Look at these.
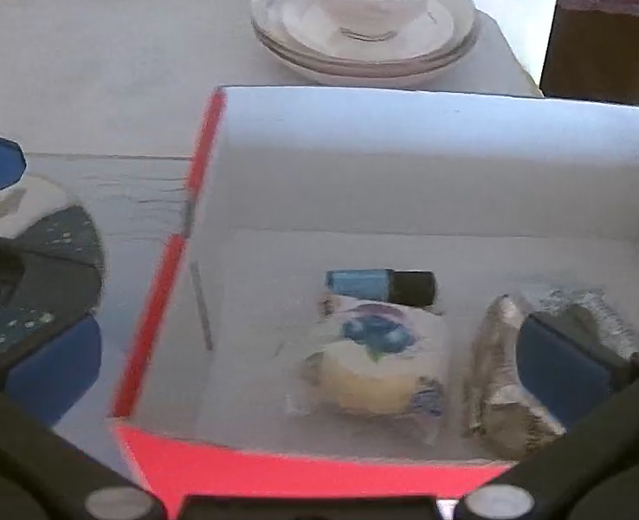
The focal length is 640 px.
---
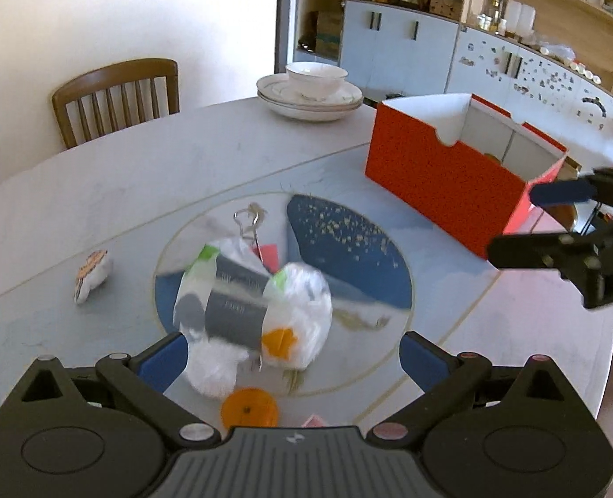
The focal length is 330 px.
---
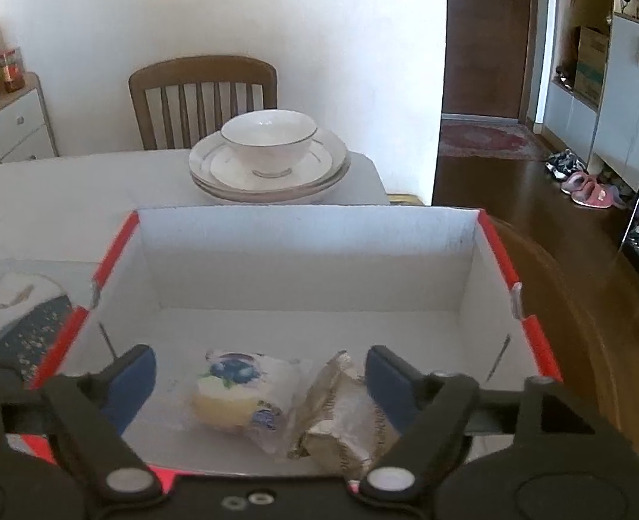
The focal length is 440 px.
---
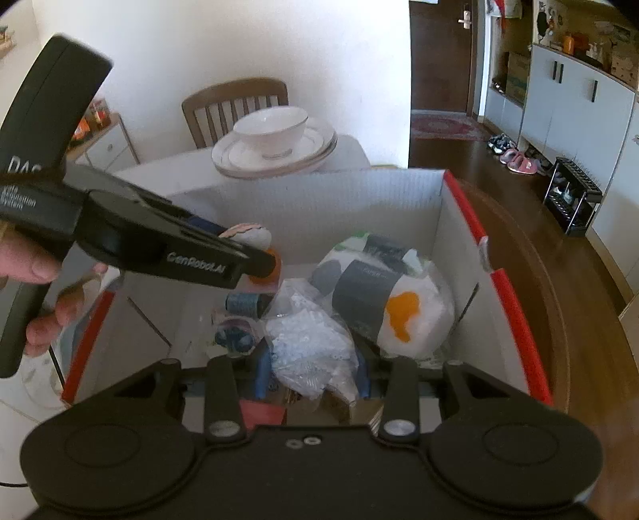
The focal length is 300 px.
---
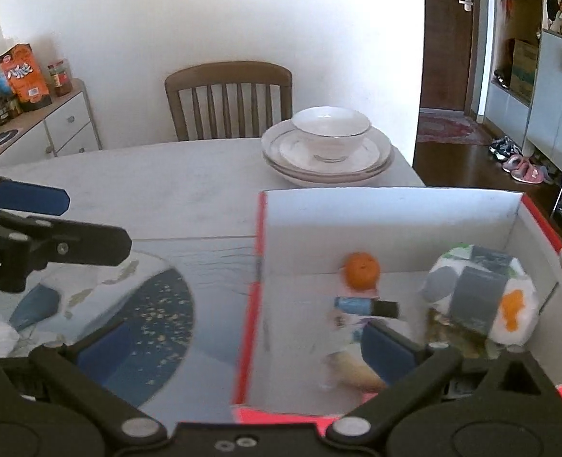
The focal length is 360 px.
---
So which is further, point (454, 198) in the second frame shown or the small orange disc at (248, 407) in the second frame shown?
point (454, 198) in the second frame shown
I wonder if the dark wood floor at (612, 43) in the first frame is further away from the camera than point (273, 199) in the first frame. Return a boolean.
true
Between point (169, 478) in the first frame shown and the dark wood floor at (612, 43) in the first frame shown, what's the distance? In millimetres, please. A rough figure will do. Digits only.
2352
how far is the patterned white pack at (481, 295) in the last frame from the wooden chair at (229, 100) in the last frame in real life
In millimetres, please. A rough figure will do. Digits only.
1145
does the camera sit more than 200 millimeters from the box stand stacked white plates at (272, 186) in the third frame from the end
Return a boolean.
true
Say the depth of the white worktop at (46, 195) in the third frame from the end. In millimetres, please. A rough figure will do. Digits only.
580
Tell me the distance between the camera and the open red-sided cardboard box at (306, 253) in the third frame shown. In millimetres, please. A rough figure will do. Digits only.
356
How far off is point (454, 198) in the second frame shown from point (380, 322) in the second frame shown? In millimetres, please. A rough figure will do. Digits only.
176
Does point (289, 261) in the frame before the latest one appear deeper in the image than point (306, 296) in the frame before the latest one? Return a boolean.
true
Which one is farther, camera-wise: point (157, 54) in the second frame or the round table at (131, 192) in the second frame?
point (157, 54) in the second frame
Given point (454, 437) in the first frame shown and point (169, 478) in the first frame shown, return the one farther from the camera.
point (454, 437) in the first frame shown
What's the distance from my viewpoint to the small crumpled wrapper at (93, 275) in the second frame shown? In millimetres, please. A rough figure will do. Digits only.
245
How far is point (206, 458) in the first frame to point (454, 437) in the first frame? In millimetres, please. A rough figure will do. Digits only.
141
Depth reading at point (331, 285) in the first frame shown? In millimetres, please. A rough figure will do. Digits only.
359
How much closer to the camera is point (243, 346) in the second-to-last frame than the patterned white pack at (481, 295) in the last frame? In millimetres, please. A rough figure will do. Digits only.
54
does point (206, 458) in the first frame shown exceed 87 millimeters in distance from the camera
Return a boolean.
true
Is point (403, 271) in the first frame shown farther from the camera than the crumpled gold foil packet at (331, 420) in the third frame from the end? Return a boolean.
true
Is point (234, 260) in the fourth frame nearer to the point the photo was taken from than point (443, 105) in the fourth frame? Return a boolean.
true
